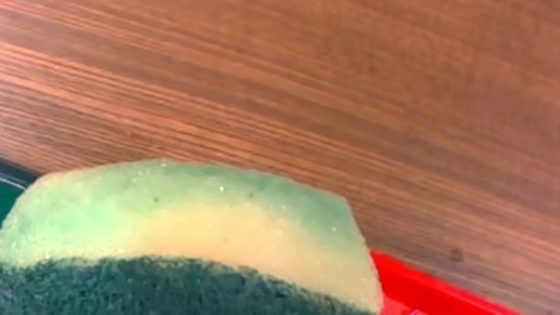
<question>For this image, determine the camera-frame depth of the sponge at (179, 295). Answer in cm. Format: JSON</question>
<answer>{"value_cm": 7.9}</answer>
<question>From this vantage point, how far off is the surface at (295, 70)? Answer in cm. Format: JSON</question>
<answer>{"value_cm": 28.9}</answer>
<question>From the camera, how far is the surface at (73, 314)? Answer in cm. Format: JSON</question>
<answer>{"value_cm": 7.8}</answer>
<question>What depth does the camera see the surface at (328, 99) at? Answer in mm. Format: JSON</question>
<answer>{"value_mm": 292}</answer>
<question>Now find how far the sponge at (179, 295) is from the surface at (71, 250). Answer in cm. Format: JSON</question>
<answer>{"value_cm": 1.6}</answer>
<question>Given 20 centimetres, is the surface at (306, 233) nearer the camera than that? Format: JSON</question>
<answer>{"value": true}</answer>
